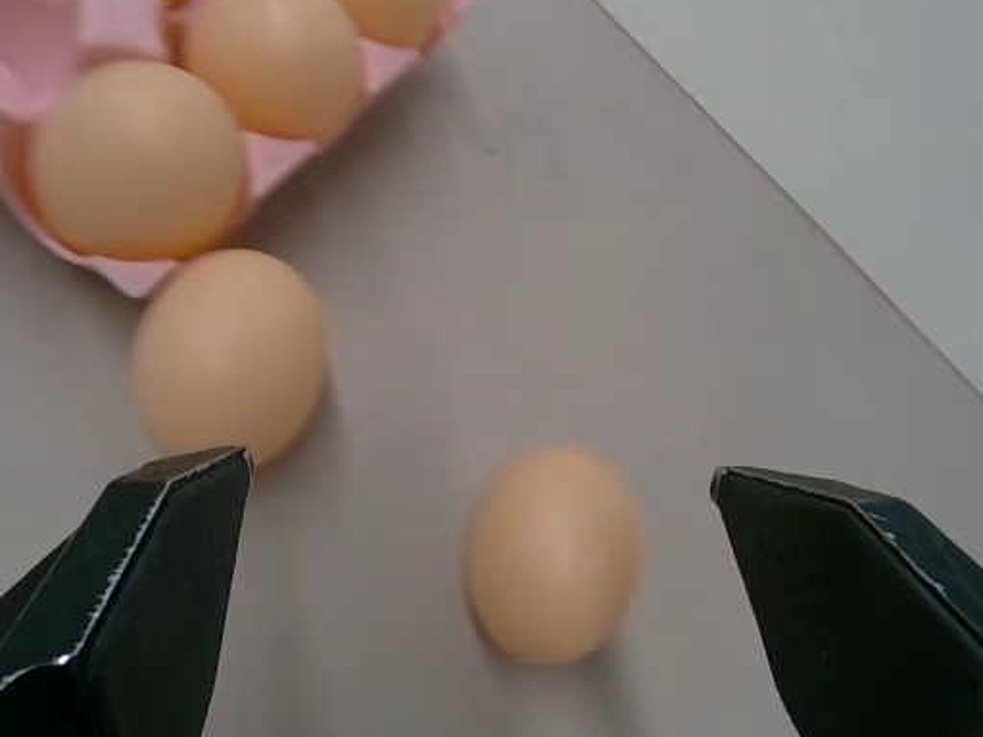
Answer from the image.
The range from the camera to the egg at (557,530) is 6.2 inches.
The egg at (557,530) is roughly 1.4 inches across.
